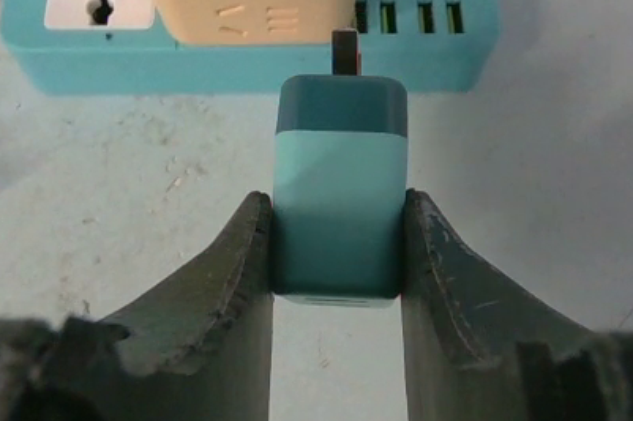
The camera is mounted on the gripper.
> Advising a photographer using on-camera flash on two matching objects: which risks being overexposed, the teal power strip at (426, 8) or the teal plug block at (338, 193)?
the teal plug block
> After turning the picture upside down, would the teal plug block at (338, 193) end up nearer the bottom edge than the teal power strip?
no
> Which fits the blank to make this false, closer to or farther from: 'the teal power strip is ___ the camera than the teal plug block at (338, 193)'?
closer to
